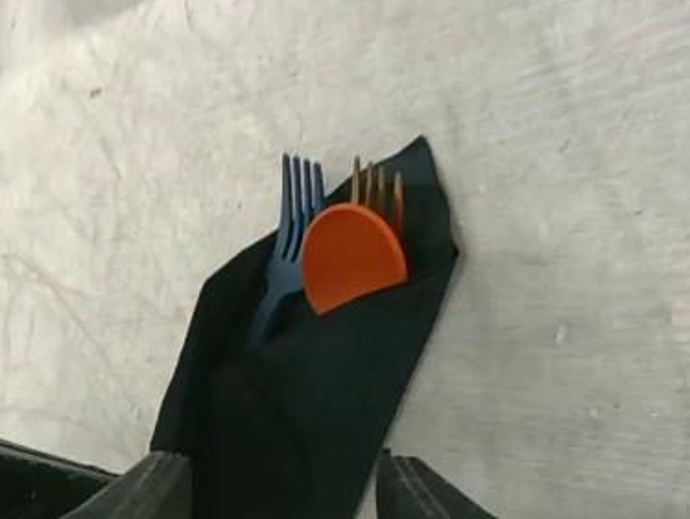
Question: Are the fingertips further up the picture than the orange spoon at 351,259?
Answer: no

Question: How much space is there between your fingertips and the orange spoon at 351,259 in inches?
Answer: 3.9

